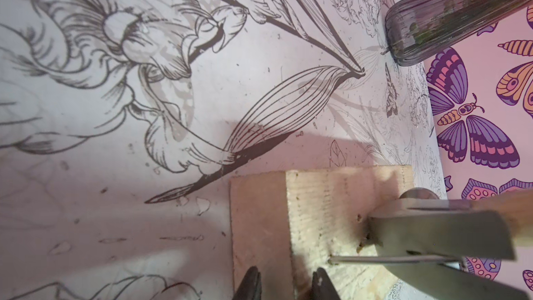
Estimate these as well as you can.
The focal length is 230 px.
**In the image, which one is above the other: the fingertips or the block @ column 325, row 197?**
the block @ column 325, row 197

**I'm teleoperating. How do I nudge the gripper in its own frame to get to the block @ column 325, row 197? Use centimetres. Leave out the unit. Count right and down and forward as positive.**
(1.8, -1.7, 2.9)

